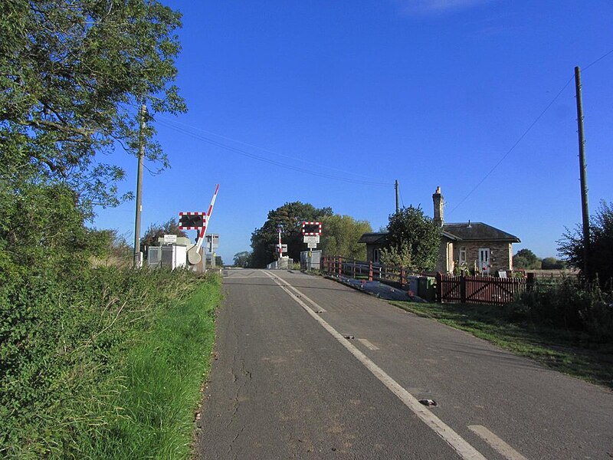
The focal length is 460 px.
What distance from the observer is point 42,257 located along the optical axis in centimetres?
585

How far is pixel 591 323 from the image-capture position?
38.7 feet

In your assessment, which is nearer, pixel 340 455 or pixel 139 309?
pixel 340 455

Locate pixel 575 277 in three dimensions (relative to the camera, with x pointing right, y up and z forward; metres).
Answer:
(9.53, -1.67, 16.28)

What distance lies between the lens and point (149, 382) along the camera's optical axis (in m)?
5.31

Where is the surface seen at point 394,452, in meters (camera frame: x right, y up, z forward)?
(0.81, -2.05, 4.24)

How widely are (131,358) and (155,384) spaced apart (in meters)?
0.81

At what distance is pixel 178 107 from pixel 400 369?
607cm

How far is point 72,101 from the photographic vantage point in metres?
6.88

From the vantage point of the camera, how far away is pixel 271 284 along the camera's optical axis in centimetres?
2275

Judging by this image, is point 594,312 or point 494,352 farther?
point 594,312

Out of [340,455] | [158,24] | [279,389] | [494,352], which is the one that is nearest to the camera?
[340,455]

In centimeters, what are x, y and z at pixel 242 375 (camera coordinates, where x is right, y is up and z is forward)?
(-95, -216, 686)

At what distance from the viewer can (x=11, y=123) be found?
5.33 m

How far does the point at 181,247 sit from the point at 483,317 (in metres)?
11.9

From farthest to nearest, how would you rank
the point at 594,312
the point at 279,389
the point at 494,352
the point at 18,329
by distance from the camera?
the point at 594,312
the point at 494,352
the point at 279,389
the point at 18,329

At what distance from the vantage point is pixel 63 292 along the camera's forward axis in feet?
14.6

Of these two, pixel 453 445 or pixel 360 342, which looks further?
pixel 360 342

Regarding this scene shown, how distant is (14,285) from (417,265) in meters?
28.0

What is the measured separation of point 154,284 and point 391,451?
7.31 meters

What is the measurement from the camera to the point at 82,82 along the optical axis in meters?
6.90

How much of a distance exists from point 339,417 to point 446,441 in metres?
1.18

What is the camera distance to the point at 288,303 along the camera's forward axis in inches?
621
